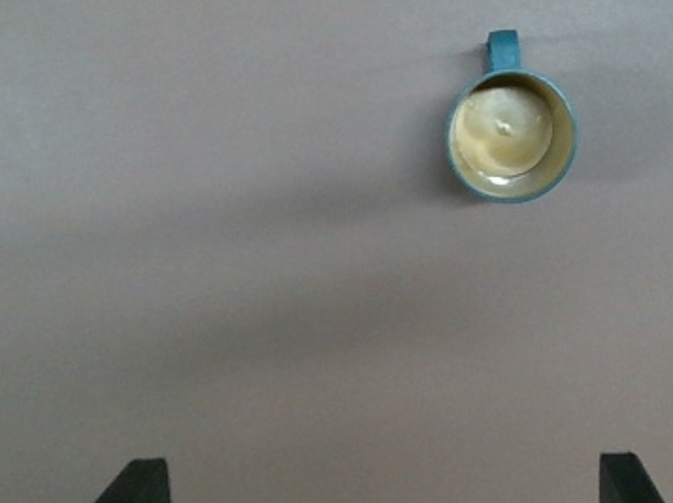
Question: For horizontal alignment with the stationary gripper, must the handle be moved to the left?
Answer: yes

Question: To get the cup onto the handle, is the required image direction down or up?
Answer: up

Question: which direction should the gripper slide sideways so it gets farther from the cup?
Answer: left

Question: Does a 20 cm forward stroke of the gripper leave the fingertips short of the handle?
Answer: yes

